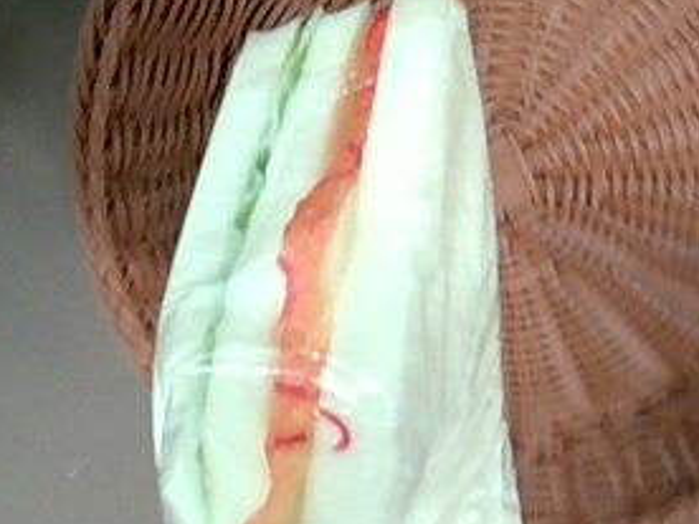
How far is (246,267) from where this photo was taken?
15.6 cm

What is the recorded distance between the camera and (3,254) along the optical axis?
0.444 meters

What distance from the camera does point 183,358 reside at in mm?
151

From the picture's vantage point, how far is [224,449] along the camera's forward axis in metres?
0.141

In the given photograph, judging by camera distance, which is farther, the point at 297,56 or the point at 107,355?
the point at 107,355

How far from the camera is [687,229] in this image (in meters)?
0.352

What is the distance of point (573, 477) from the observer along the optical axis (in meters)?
0.379

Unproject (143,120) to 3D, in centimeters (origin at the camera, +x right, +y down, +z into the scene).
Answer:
(-7.4, -5.1, 36.5)

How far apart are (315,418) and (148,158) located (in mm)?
252

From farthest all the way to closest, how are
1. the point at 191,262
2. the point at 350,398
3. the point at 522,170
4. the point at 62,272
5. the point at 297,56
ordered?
the point at 62,272 > the point at 522,170 > the point at 297,56 > the point at 191,262 > the point at 350,398

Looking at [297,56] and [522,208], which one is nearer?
[297,56]

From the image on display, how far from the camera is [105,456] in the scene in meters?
0.467

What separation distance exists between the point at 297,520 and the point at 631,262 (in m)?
0.255

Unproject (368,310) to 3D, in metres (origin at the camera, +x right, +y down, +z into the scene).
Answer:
(0.003, 0.007, 0.147)

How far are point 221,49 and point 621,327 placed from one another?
0.184 meters

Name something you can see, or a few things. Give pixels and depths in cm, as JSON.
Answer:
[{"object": "empty basket", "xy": [697, 148], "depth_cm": 34.1}]

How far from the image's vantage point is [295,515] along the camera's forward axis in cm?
13.5

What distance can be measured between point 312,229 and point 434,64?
0.138 ft
